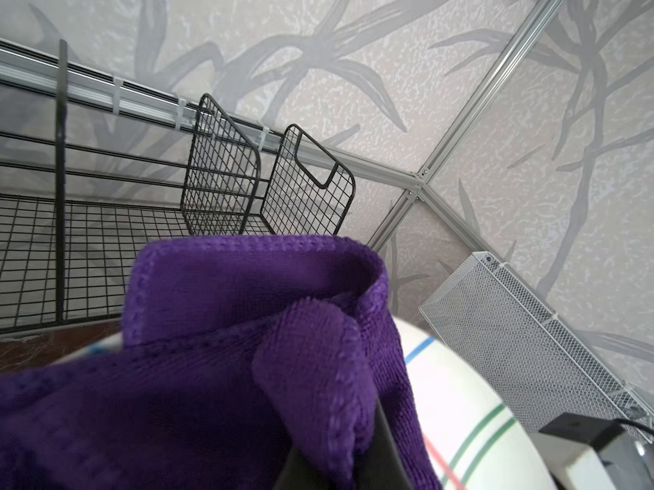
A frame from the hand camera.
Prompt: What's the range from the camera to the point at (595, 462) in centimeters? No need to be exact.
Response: 11cm

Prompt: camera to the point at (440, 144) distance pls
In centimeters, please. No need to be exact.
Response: 68cm

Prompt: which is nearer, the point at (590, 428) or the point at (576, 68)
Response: the point at (590, 428)

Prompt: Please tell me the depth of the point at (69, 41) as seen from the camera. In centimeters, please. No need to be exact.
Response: 29cm

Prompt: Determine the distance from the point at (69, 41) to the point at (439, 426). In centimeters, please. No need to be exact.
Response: 43cm

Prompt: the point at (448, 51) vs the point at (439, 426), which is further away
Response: the point at (448, 51)

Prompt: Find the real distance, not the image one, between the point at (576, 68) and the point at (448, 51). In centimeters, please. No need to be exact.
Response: 25cm

